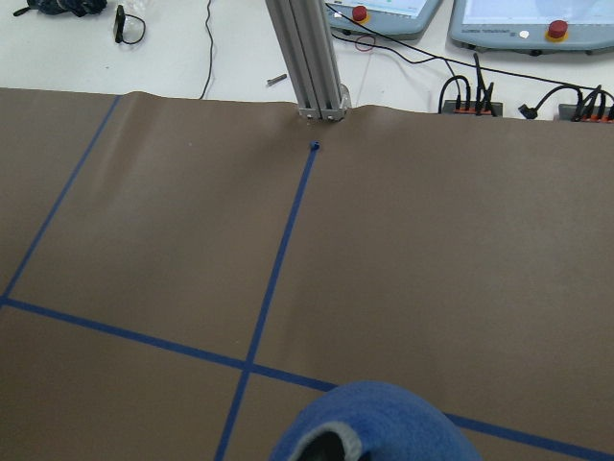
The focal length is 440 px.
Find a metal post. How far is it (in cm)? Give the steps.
Position in the image: (307, 58)
Edges: (286, 65), (334, 50)
Apparent size = √((334 − 286)² + (65 − 50)²) = 50 px
Physical size ≈ 6.7 cm
Depth = focal length × physical size ÷ apparent size = 440 × 6.7 ÷ 50 = 59.0 cm
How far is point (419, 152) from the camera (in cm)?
61.5
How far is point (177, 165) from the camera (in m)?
0.704
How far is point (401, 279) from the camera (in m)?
0.535
